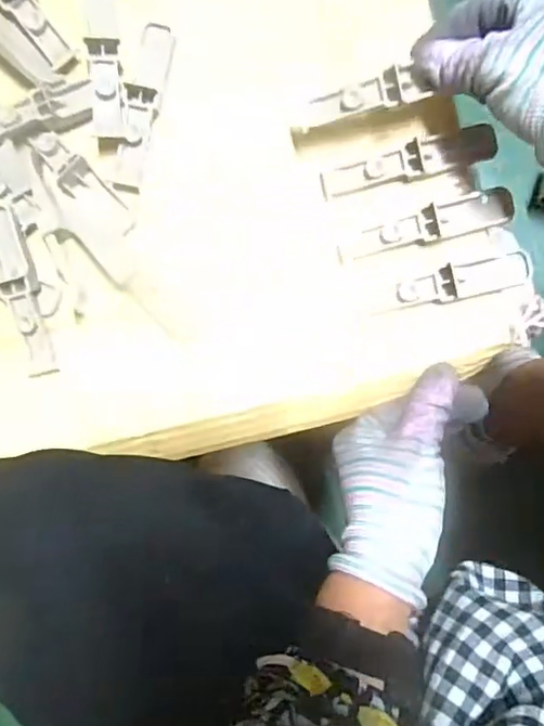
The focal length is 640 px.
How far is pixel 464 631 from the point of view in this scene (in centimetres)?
36.4

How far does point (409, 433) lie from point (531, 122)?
0.16 metres

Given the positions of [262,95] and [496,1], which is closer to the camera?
[496,1]

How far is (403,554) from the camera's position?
1.087 ft

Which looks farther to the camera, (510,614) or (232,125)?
(232,125)

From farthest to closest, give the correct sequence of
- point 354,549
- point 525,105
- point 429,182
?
point 429,182, point 354,549, point 525,105

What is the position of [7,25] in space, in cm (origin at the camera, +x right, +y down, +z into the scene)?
(-15.5, -19.7, 40.1)

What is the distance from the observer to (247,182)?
1.306 feet

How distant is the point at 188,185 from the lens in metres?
0.40

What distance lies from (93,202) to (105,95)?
6.1 centimetres

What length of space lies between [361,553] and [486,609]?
0.323 feet

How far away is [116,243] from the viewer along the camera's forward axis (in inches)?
15.41

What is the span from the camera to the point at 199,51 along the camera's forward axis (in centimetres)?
40.0

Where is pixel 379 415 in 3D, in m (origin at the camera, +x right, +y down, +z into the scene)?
(0.064, 0.032, 0.376)

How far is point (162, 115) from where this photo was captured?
39.9cm

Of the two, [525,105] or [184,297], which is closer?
[525,105]

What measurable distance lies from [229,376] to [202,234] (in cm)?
8.7

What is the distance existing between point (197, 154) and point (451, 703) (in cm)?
34.8

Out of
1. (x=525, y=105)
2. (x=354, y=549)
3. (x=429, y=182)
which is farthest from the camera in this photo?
(x=429, y=182)

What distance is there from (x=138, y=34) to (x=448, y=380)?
0.903ft

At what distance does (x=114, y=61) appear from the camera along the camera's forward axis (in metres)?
0.40

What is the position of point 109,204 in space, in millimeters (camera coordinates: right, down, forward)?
(-96, -93, 396)

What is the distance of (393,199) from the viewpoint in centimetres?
37.9
